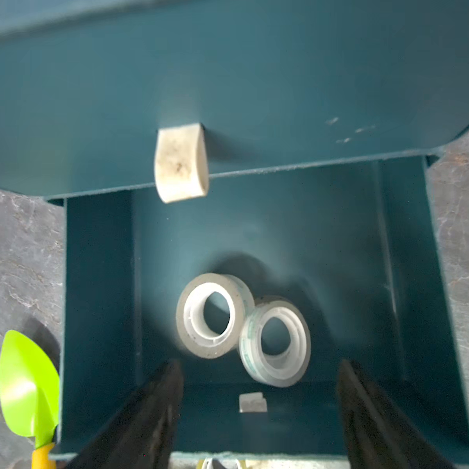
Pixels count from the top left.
Along where the gripper points, the separation between its tips and the drawer located at (98, 284) is 7 cm.
For alignment with the drawer located at (98, 284), the direction of travel is left.
